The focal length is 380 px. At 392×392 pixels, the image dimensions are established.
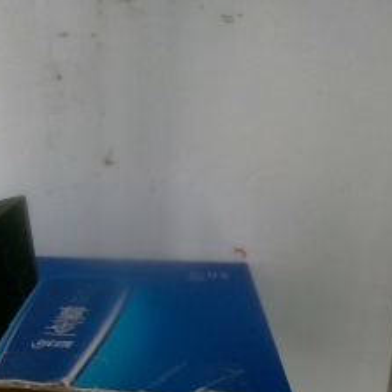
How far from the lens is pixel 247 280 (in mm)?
298

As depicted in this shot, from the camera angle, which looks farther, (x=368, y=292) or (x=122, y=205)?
(x=368, y=292)

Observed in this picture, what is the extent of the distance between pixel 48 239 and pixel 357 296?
0.278m

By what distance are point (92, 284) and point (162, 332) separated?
0.085m

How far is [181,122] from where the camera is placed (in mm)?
306

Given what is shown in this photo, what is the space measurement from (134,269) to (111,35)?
185 mm

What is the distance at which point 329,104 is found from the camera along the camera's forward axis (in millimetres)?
305

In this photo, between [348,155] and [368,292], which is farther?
[368,292]

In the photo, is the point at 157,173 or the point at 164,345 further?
the point at 157,173

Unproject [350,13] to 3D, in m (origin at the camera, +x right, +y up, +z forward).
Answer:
(0.116, 0.138, 0.290)

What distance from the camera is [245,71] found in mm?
298

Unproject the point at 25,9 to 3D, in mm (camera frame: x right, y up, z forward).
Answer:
(-130, 142, 284)

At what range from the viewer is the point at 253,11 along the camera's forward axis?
288 mm

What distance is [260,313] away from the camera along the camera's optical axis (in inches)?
9.82

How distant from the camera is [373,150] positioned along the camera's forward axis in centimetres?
31.4

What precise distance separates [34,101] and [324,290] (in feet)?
0.966

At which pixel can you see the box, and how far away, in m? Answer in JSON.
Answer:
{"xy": [150, 324], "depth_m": 0.230}

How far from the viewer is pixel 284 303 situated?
1.131 feet
